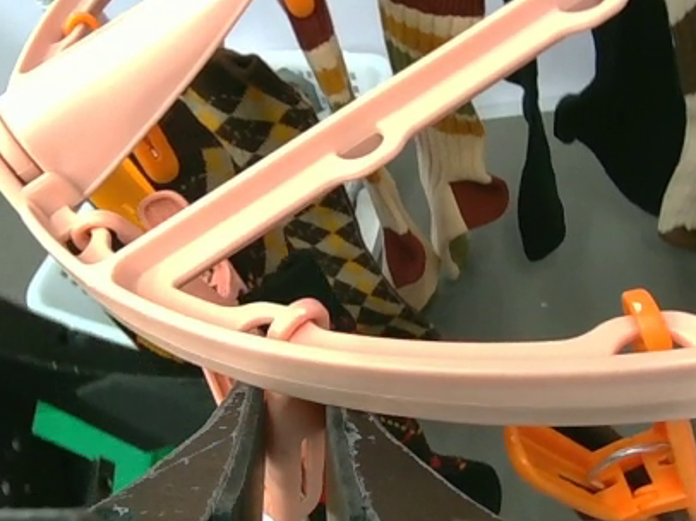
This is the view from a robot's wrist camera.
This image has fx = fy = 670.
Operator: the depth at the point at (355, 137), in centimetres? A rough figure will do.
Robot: 14 cm from the camera.
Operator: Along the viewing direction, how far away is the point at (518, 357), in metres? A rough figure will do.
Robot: Roughly 0.11 m.
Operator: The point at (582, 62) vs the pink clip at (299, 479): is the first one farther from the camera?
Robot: Yes.
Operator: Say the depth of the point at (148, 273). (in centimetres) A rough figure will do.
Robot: Somewhere near 13 cm.
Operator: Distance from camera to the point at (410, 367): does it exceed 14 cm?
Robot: No.
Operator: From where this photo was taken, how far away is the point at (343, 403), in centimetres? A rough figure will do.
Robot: 12 cm.
